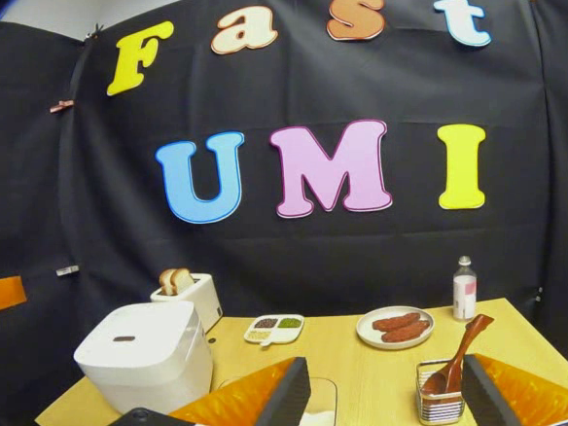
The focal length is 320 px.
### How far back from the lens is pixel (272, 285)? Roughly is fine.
102 centimetres

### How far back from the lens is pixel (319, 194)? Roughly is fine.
95 centimetres

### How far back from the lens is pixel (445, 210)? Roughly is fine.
90 centimetres

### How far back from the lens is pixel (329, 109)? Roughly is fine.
92 centimetres

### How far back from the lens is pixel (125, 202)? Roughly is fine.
105 centimetres

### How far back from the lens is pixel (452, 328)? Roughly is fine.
66 centimetres

